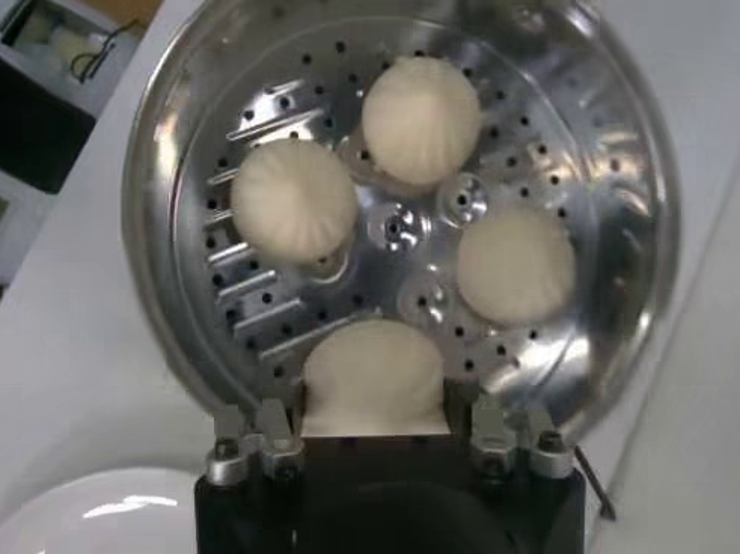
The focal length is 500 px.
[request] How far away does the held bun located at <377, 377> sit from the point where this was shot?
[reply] It's roughly 23.1 cm from the lens.
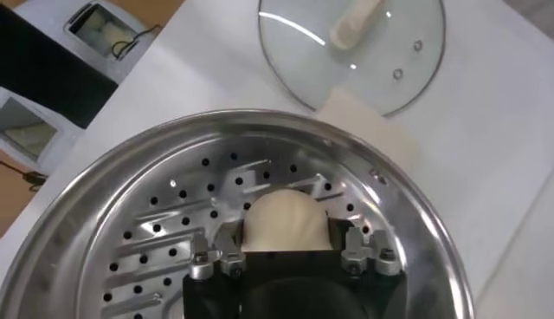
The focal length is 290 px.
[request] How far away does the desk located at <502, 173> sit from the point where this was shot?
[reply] It's roughly 43.1 cm from the lens.
